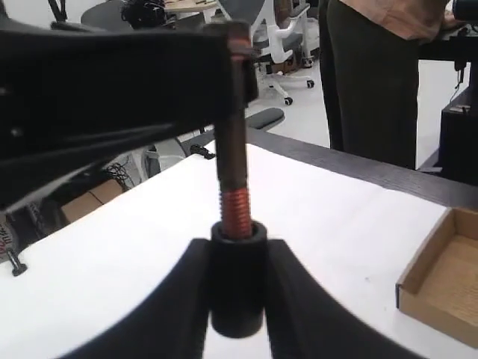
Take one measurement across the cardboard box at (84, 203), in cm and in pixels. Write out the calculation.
Real span ≈ 30.9 cm
Edge pixels: (65, 215), (118, 185)
Apparent span = sqrt((118 - 65)^2 + (215 - 185)^2) = 61 px
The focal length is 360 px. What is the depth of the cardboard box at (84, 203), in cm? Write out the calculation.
Depth = focal length * real span / apparent span = 360 * 30.9 / 61 = 182.4 cm
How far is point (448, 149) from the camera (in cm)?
156.9
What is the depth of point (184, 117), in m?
0.094
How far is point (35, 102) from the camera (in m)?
0.101
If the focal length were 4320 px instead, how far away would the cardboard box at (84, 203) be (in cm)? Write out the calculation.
Depth = focal length * real span / apparent span = 4320 * 30.9 / 61 = 2188.3 cm
